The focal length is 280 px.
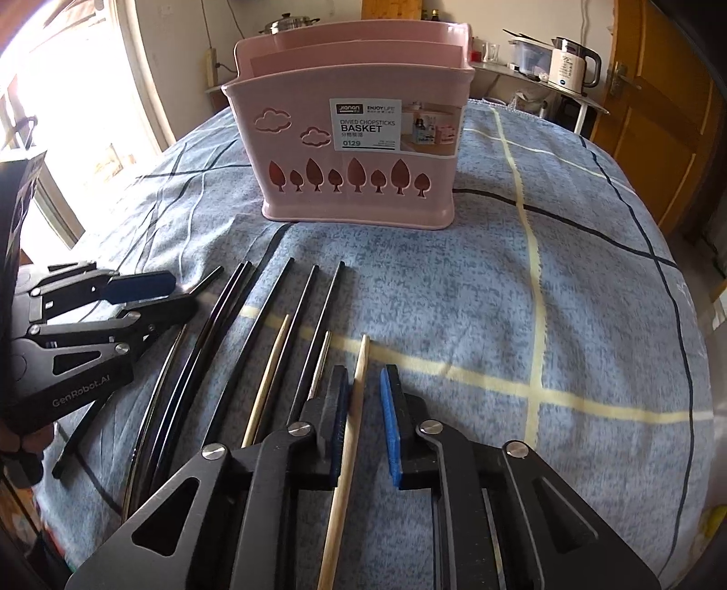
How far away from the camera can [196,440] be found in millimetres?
111

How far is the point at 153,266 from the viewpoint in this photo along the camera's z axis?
0.591ft

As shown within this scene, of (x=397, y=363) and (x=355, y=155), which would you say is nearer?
(x=397, y=363)

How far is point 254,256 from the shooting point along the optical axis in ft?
0.58

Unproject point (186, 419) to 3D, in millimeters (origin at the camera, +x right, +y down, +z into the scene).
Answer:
(-93, 60, 118)

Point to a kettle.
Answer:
(573, 64)

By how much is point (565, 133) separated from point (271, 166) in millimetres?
456

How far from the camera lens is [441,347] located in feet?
0.43

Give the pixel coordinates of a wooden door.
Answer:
(659, 91)

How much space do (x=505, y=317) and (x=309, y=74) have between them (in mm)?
166

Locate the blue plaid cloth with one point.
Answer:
[545,295]

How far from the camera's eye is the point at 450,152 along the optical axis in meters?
0.14

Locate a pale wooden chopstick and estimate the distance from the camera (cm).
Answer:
(357, 400), 11.9 cm

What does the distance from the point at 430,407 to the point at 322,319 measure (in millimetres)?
70

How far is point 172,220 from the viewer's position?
21.2 cm

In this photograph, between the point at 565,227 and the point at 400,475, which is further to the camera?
the point at 565,227

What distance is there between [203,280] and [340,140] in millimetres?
124

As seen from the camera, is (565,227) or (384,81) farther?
(565,227)

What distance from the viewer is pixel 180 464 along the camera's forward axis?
10.4cm

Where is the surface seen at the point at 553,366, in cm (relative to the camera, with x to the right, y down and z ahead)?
(9.8, 3.1, 11.7)

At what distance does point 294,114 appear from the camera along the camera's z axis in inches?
5.11
